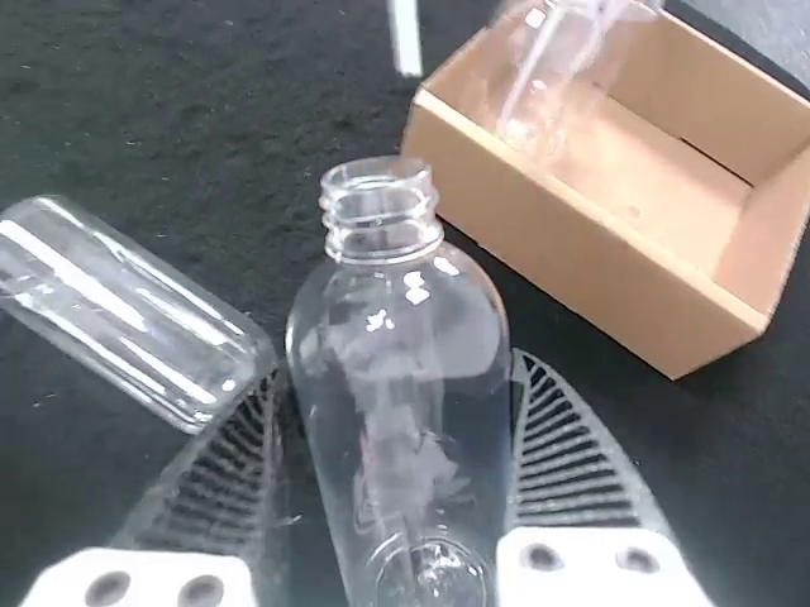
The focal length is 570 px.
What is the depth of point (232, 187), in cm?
24.5
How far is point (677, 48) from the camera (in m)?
0.29
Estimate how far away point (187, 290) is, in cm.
21.6
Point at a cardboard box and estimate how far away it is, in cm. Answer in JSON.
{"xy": [710, 180], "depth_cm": 30.7}
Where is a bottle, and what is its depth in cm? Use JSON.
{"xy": [398, 338], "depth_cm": 10.6}
